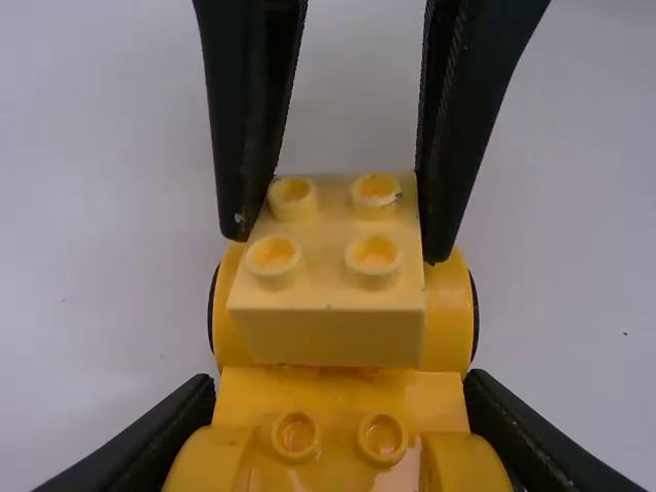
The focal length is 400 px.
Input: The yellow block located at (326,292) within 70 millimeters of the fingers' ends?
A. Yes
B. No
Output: A.
